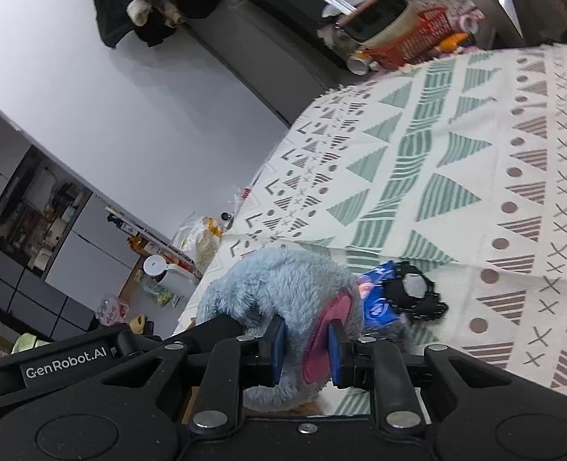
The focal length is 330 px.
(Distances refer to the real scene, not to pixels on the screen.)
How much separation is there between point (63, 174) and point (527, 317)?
314.9 cm

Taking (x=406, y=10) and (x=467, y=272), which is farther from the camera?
(x=406, y=10)

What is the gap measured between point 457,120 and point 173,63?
1.476 metres

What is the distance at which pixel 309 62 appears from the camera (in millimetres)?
788

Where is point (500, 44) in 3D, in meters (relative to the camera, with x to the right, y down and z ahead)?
(0.449, -0.405, 0.502)

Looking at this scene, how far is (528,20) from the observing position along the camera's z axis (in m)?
0.554

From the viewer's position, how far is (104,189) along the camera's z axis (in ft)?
4.327

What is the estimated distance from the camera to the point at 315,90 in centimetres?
145.7

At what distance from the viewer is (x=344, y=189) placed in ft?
1.643

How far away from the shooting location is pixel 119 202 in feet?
4.472

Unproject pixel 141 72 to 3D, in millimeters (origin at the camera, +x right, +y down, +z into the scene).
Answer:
(-690, -756, 1343)

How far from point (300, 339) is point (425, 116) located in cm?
44.1

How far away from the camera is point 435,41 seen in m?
0.539

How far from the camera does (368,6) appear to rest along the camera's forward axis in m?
0.506

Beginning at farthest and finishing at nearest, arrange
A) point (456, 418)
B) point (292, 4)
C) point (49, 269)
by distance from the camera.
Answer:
point (49, 269) → point (292, 4) → point (456, 418)

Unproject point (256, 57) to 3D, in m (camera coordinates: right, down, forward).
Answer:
(-0.141, -0.840, 1.439)

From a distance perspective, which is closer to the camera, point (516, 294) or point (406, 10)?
point (516, 294)

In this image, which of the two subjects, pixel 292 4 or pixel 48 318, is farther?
pixel 48 318

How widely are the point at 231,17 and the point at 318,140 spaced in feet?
3.387

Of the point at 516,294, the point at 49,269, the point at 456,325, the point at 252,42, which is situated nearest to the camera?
the point at 516,294

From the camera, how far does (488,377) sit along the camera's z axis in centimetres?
6.5

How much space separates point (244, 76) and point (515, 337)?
5.703 feet

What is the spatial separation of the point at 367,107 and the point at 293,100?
3.706 ft
